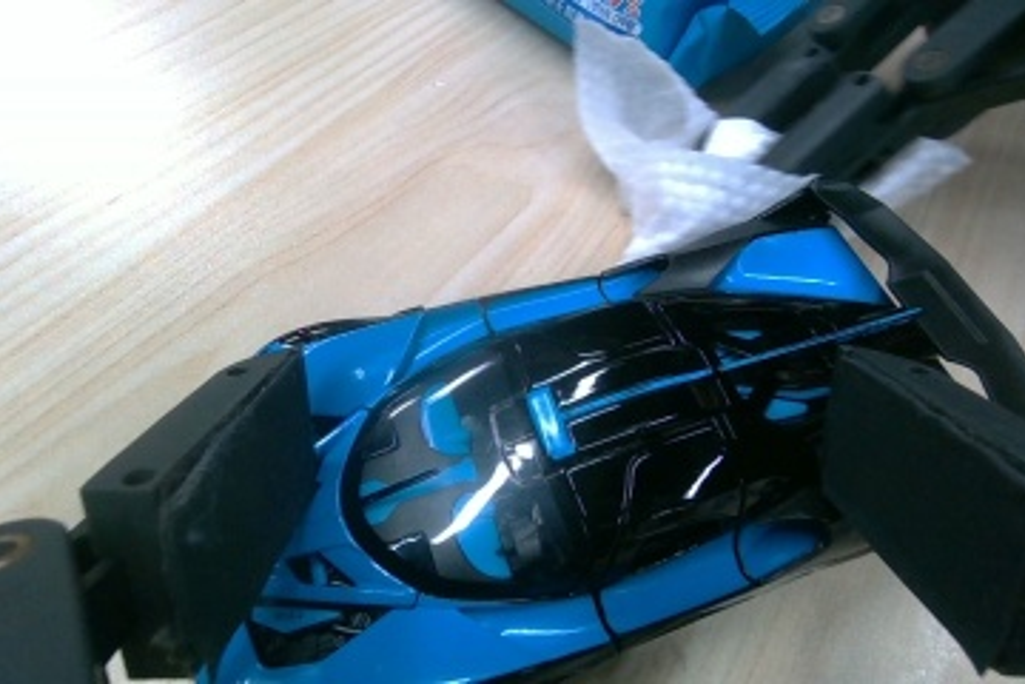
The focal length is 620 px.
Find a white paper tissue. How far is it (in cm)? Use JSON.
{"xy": [681, 155], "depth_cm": 14.1}
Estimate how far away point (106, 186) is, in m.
0.154
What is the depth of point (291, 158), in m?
0.165
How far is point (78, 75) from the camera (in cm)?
17.4
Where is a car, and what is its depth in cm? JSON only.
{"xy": [568, 426], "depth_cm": 9.3}
